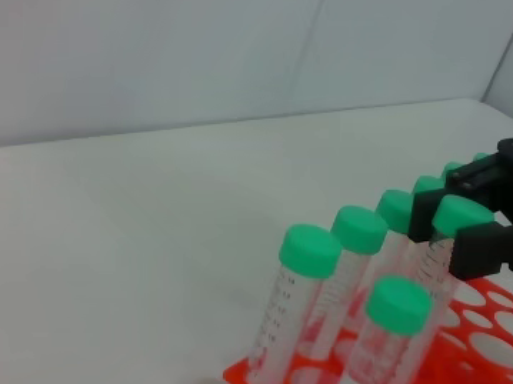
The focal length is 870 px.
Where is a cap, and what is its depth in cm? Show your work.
Location: (399, 304)
Edges: (370, 294), (426, 316)
Size in the image = sqrt((426 - 370)**2 + (316 - 294)**2) = 60 px
Actual size ~ 2.0 cm
Distance = focal length * actual size / size in the image = 870 * 2.0 / 60 = 29.0 cm
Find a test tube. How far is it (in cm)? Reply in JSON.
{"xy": [309, 250], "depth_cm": 31.1}
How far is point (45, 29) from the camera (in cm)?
52.3
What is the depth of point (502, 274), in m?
0.633
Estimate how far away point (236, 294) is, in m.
0.492
